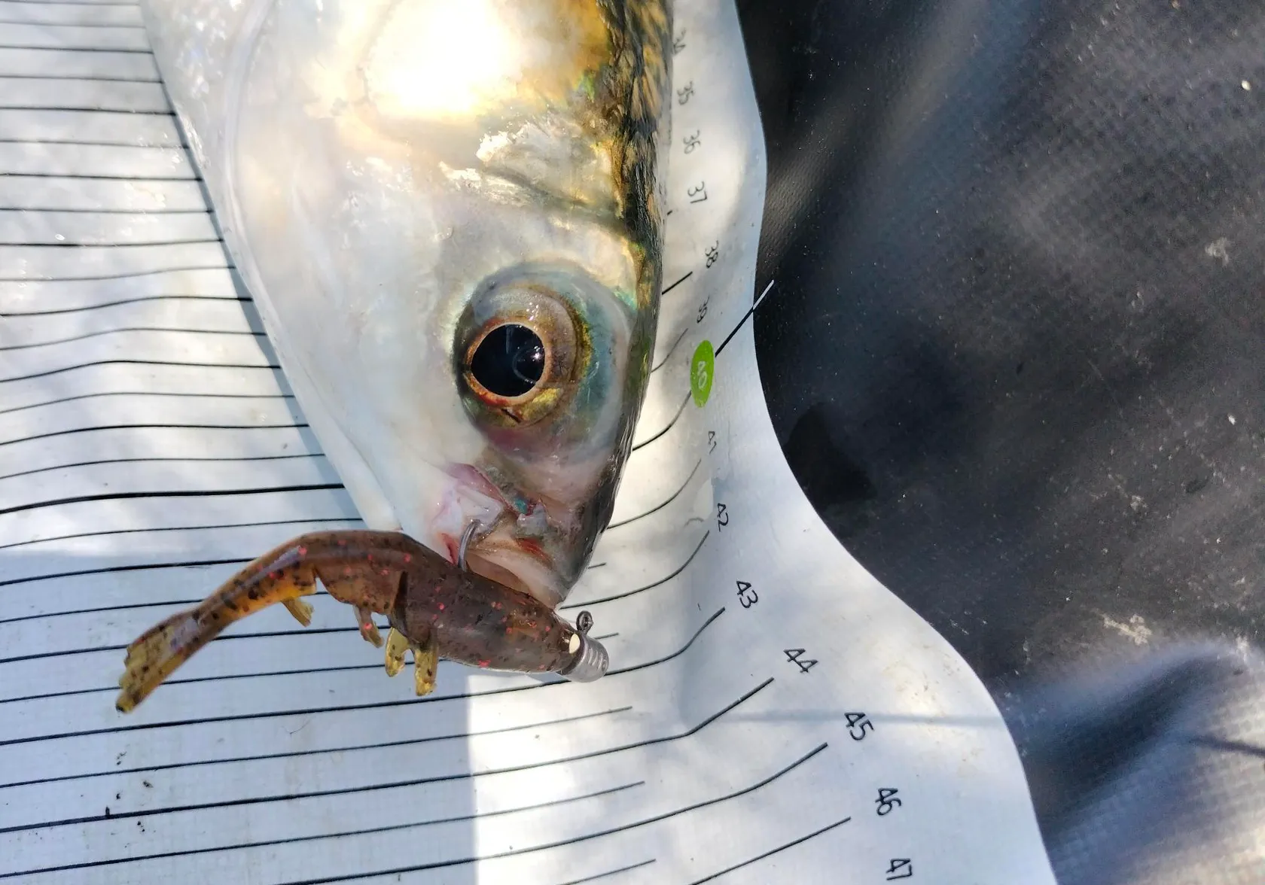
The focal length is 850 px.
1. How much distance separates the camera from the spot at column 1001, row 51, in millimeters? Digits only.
143
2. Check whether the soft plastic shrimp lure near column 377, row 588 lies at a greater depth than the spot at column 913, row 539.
No
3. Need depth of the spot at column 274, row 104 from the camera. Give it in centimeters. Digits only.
12.3
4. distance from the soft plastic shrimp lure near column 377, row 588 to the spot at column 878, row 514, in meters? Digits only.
0.088
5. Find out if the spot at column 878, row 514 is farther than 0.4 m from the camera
No
